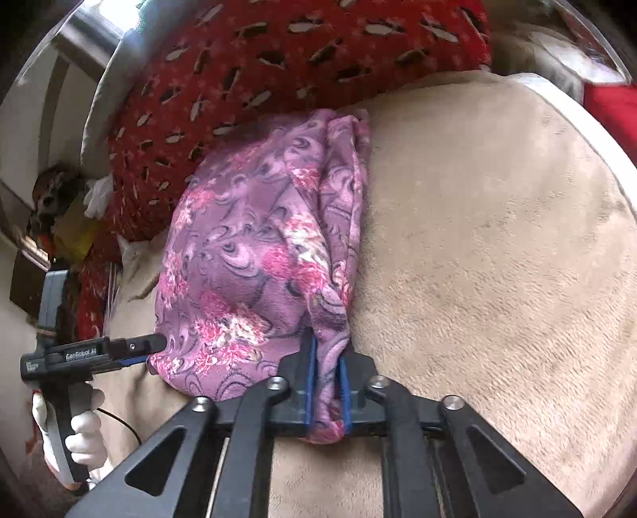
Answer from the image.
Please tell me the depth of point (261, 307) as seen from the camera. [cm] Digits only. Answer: 12.9
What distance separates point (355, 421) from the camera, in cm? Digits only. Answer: 6.3
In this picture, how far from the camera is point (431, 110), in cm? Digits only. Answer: 16.7
